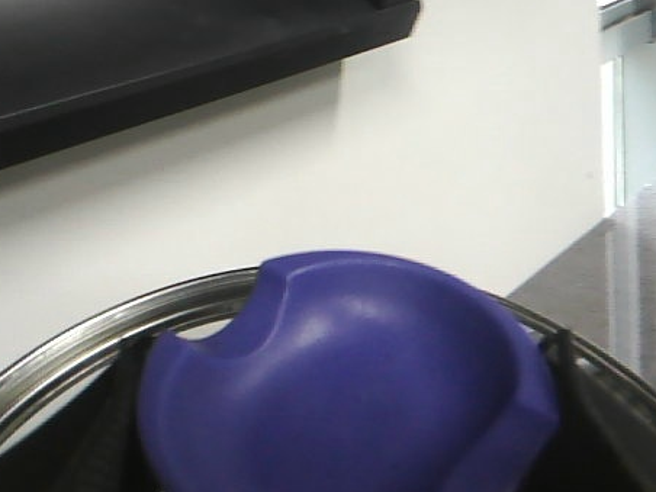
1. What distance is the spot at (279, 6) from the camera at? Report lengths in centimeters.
around 39.4 centimeters
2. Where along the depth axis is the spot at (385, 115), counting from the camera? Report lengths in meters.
around 0.542 meters
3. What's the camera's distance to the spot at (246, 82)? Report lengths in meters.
around 0.376 meters
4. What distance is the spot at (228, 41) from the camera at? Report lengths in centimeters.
around 36.9 centimeters
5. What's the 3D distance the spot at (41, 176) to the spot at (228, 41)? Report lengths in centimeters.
around 11.9 centimeters
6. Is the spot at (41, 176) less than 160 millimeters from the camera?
no
